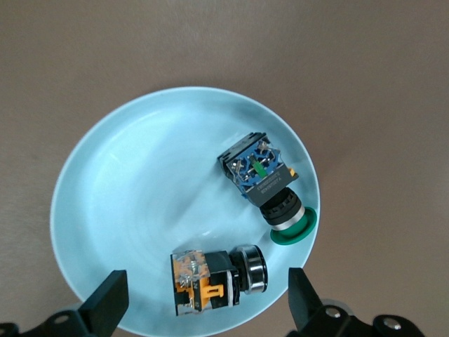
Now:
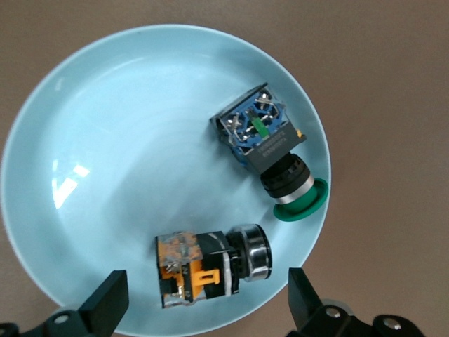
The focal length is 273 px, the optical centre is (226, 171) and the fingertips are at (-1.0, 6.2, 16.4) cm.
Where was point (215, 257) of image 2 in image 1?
[220, 275]
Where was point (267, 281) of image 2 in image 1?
[264, 294]
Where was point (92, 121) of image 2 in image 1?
[120, 160]
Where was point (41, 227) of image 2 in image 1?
[79, 245]
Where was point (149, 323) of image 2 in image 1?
[164, 327]
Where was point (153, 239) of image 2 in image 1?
[169, 256]
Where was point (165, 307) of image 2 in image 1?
[179, 314]
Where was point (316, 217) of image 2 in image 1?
[307, 241]
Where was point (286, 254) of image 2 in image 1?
[280, 270]
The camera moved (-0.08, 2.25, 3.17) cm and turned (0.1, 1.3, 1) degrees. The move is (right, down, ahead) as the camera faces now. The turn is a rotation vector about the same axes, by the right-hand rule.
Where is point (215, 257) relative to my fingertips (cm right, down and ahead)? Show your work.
In image 1: (220, 275)
Lens distortion: small
Corrected for the turn = (220, 275) rotated by (-0.1, -1.3, -1) degrees = (216, 276)
Shift in y = 276 − 257 = 19 px
Pixels from centre = 276 − 171 = 105 px
Depth = (focal length × move down − pixels from centre × move ahead) / shift = (273 × 2.25 − 105 × 3.17) / 19 = (614.25 − 332.85) / 19 = 281.4 / 19 = 14.8 cm
Right of the camera = (x − centre x) × depth / focal length = (215 − 226) × 14.8 / 273 = -0.6 cm
Down from the camera = (y − centre y) × depth / focal length = (257 − 171) × 14.8 / 273 = 4.7 cm
From the fingertips = (right, down, depth) − fingertips = (-0.6, 4.7, 14.8) − (-1.0, 6.2, 16.4) = (0.4, -1.5, -1.6) cm
Is that point where the fingertips would close? maybe
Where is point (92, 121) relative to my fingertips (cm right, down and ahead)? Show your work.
In image 1: (120, 160)
Lens distortion: small
Corrected for the turn = (120, 160) rotated by (-0.1, -1.3, -1) degrees = (113, 162)
Shift in y = 162 − 121 = 41 px
Pixels from centre = 162 − 171 = -9 px
Depth = (focal length × move down − pixels from centre × move ahead) / shift = (273 × 2.25 − (-9) × 3.17) / 41 = (614.25 − (-28.53)) / 41 = 642.78 / 41 = 15.7 cm
Right of the camera = (x − centre x) × depth / focal length = (92 − 226) × 15.7 / 273 = -7.7 cm
Down from the camera = (y − centre y) × depth / focal length = (121 − 171) × 15.7 / 273 = -2.9 cm
From the fingertips = (right, down, depth) − fingertips = (-7.7, -2.9, 15.7) − (-1.0, 6.2, 16.4) = (-6.7, -9.1, -0.7) cm
Is that point where the fingertips would close? no
